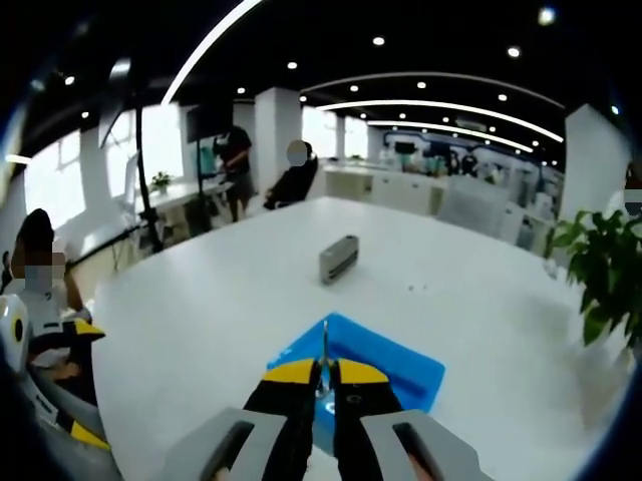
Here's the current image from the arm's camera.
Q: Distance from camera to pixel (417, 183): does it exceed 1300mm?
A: Yep
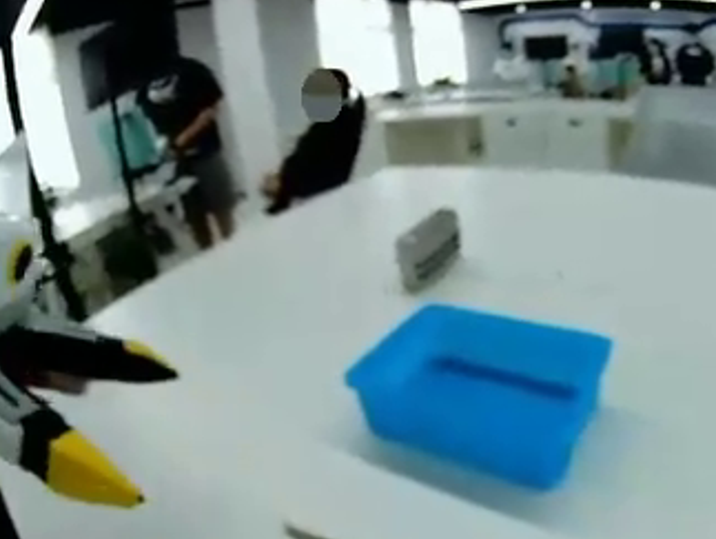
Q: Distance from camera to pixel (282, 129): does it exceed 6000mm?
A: Nope
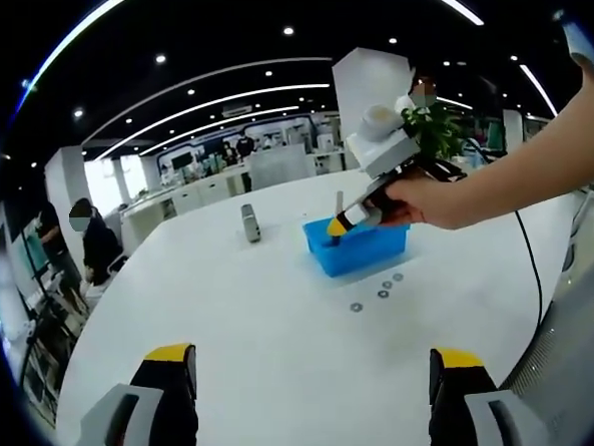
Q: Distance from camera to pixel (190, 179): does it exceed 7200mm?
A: Nope
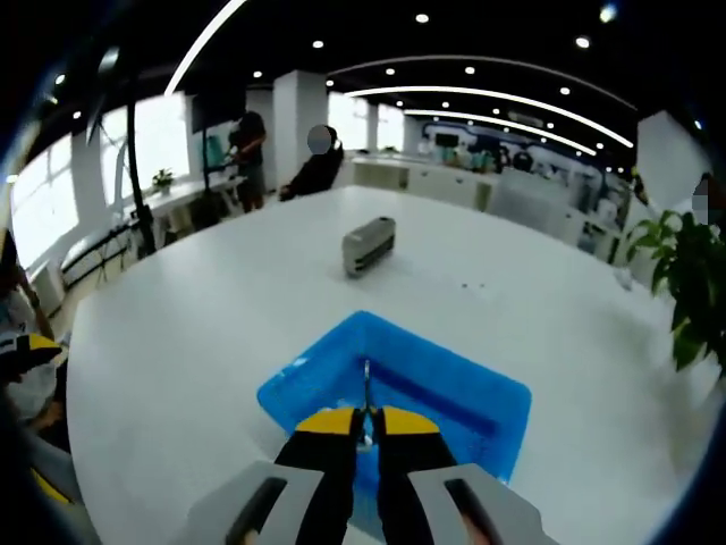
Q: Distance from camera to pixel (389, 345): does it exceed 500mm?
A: Nope
